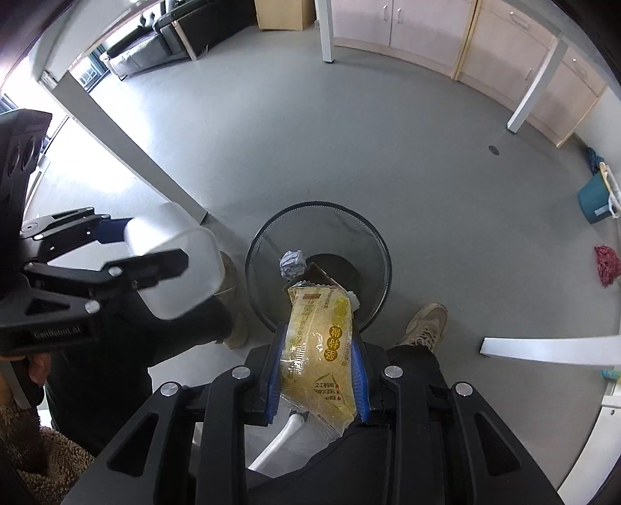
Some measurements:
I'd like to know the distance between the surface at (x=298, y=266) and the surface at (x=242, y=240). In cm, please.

roughly 29.2 centimetres

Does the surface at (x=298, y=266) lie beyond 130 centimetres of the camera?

no

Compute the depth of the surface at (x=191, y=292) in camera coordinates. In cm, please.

roughly 14.4 centimetres

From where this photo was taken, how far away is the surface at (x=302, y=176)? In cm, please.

roughly 76.8 centimetres

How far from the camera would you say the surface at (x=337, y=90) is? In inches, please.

roughly 34.5 inches

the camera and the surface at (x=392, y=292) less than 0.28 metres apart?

no

